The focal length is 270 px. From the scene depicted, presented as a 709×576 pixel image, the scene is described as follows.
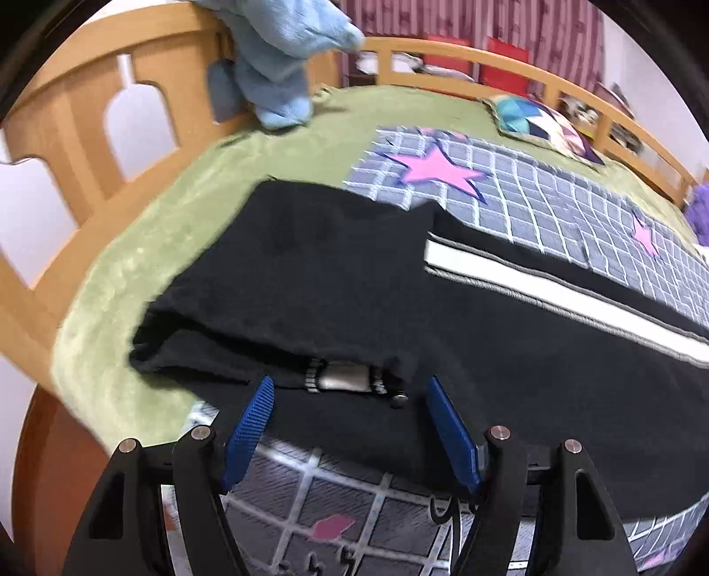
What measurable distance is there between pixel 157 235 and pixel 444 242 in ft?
1.107

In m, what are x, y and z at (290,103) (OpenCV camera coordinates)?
(-0.137, -0.466, 0.482)

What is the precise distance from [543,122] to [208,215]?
84.7 centimetres

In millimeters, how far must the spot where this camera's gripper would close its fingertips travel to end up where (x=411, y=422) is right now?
41

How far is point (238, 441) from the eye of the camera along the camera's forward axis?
7.4 centimetres

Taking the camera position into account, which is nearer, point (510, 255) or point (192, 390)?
point (192, 390)

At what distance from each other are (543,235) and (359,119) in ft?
1.677

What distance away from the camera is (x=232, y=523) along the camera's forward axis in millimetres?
110

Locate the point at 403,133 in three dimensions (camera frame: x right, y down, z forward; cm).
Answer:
(9.7, -31.6, 41.5)

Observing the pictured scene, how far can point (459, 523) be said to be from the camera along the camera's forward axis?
11.1 cm

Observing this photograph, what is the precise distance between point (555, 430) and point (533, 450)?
0.361ft

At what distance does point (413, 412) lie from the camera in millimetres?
135

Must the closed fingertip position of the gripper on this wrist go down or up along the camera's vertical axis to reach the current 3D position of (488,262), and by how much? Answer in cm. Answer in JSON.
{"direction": "up", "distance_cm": 7.6}

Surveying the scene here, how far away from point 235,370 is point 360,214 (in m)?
0.173

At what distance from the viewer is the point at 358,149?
0.408m

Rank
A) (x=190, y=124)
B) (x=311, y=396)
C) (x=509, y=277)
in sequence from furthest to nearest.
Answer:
1. (x=190, y=124)
2. (x=509, y=277)
3. (x=311, y=396)

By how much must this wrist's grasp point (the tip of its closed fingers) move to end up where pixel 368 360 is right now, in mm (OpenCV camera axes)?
(10, -8, 8)

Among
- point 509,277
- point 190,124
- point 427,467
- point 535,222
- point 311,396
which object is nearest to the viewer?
point 427,467

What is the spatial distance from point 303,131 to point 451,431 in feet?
1.990

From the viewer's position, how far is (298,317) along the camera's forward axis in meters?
0.156

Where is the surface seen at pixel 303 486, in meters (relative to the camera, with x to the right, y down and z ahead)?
(-0.026, 0.100, 0.128)

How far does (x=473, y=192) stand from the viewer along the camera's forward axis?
0.317 metres

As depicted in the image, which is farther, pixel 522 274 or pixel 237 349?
pixel 522 274

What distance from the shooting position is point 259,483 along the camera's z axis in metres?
0.127

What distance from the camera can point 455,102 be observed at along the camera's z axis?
680 millimetres

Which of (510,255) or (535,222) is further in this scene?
(535,222)

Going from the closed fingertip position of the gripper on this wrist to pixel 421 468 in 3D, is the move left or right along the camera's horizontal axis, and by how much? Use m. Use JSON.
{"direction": "right", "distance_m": 0.036}
